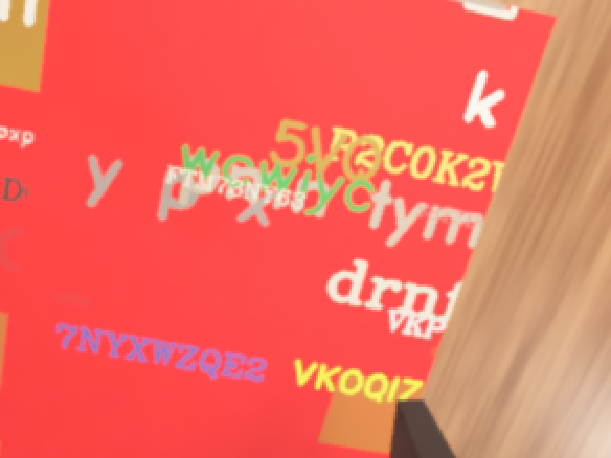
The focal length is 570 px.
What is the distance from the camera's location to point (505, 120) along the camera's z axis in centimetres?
15.9

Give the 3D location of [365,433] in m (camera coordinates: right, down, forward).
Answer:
(0.018, 0.066, 0.193)

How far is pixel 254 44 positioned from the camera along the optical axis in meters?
0.144

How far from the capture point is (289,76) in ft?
0.485

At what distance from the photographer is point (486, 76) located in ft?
0.506

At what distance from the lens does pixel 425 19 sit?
0.147 metres

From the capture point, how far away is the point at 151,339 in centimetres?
17.2

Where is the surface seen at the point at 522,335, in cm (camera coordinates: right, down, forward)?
(7.7, 3.7, 21.7)

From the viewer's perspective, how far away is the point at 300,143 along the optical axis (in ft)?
0.508

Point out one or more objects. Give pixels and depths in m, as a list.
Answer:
- book (193,237): 0.161 m

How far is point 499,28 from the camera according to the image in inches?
5.90

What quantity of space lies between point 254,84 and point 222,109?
1.1cm
